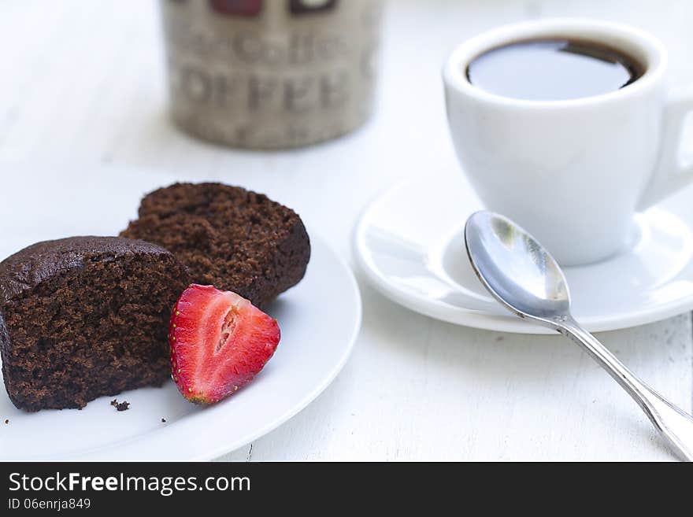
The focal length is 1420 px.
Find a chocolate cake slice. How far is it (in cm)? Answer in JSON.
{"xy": [227, 237], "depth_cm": 43.9}
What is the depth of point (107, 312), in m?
0.416
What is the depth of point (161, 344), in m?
0.425
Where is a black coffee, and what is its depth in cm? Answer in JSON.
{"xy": [552, 69], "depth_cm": 46.0}
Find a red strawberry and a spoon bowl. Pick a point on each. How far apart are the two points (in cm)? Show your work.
Red strawberry: pixel (217, 342), depth ≈ 40.3 cm
Spoon bowl: pixel (516, 267), depth ≈ 43.6 cm
Difference across the image ≈ 9.1 cm
Depth difference = 43.6 − 40.3 = 3.3 cm
Distance = √(difference across the image² + depth difference²) = √(9.1² + 3.3²) = 9.7 cm
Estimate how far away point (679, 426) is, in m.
0.395
